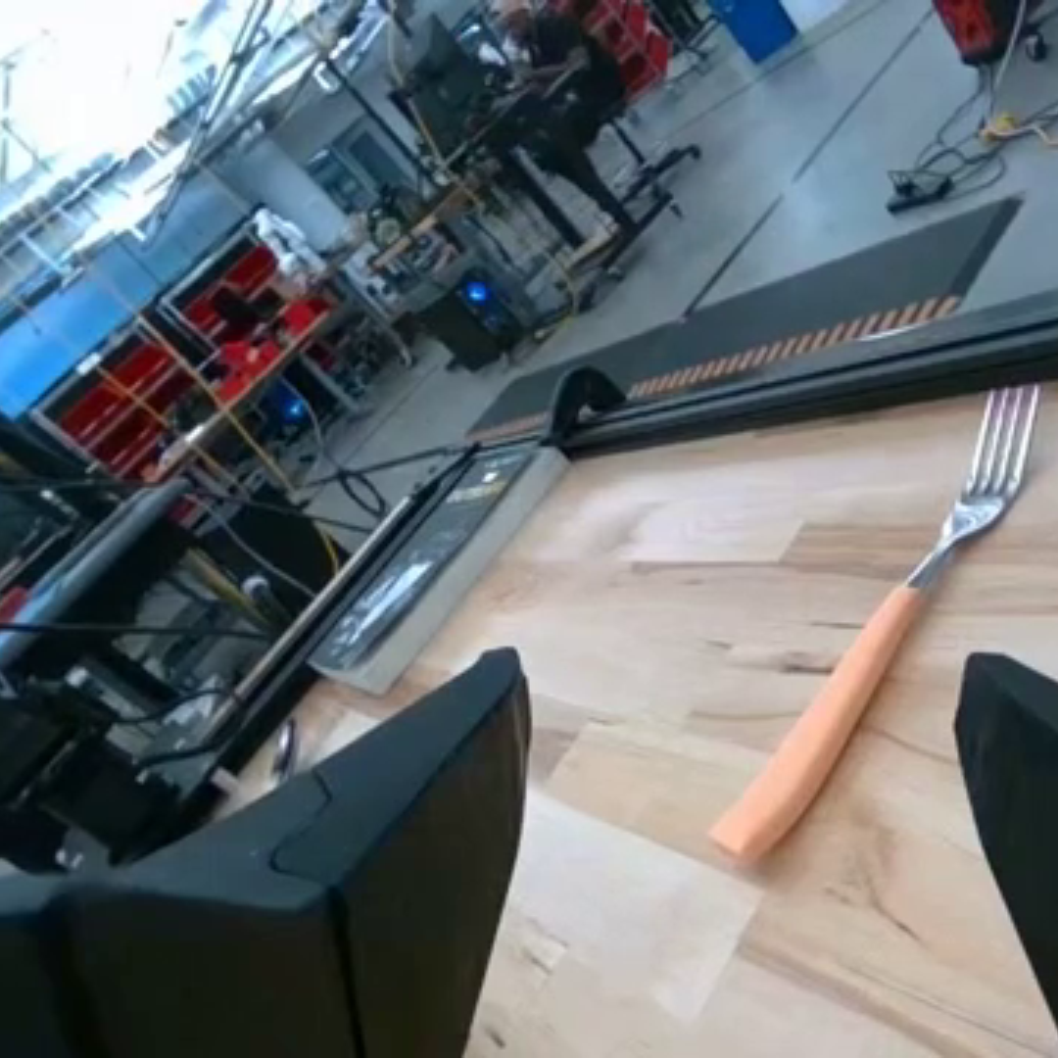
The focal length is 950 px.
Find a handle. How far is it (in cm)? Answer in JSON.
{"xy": [750, 827], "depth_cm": 29.6}
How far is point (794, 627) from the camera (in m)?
0.38
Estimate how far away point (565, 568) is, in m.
0.57
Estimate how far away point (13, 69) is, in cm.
419.9
